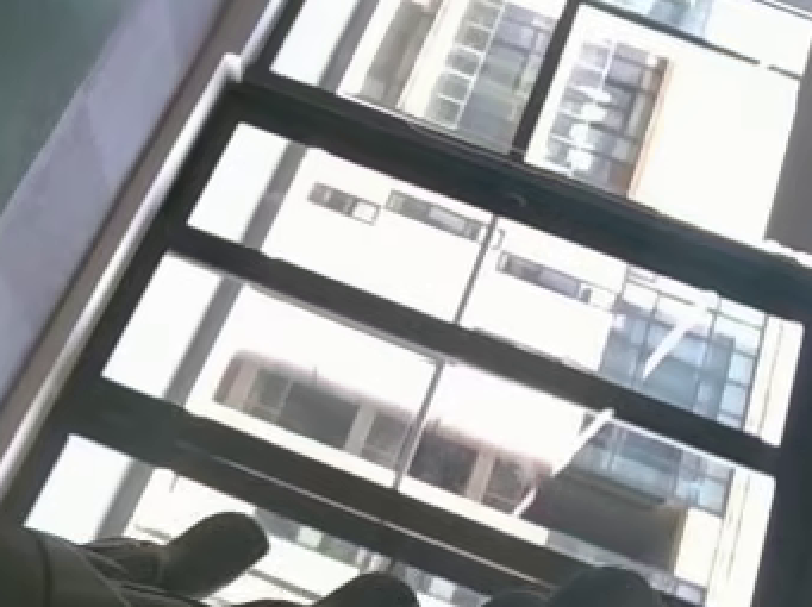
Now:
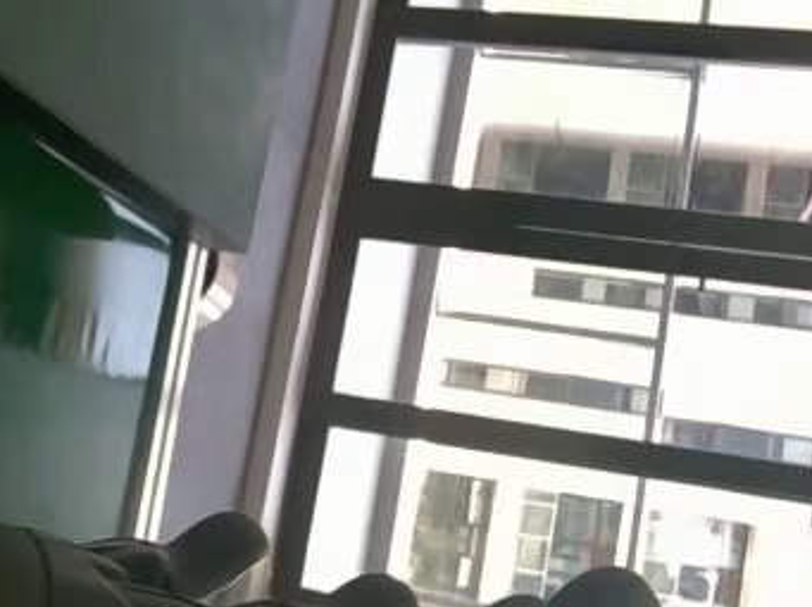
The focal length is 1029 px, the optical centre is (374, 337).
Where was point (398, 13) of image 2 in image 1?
[176, 228]
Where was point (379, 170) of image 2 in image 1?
[112, 371]
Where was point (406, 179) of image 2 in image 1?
[136, 388]
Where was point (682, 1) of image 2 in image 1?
[442, 296]
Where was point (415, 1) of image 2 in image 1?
[195, 222]
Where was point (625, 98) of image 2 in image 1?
[377, 364]
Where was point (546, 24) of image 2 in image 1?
[314, 282]
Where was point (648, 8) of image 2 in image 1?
[411, 294]
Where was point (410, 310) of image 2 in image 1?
[106, 524]
